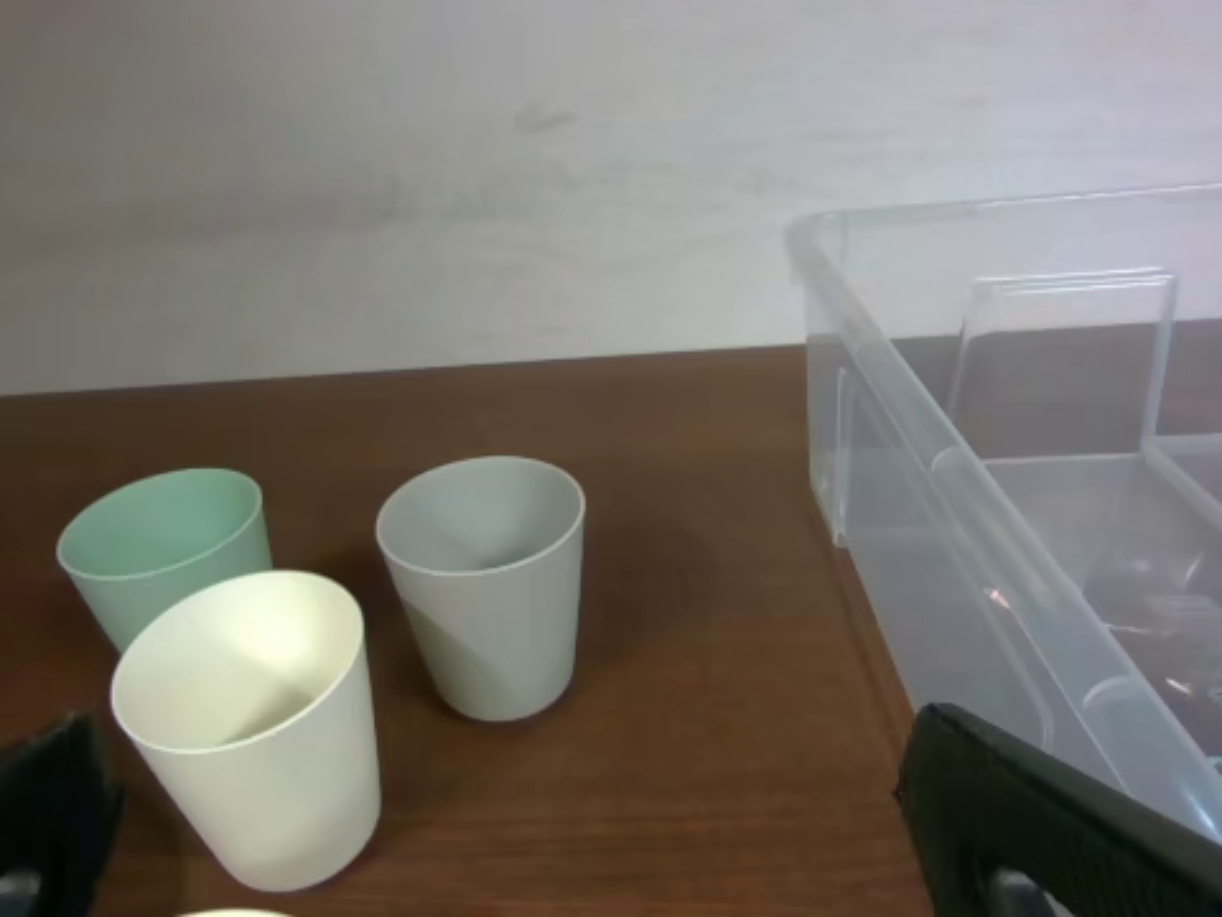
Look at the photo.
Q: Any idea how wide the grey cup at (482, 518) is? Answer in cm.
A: approx. 6.5 cm
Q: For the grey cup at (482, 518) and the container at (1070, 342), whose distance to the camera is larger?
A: the container
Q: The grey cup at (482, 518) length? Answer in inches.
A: approx. 4.0 in
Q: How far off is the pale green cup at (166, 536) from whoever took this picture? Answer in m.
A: approx. 0.360 m
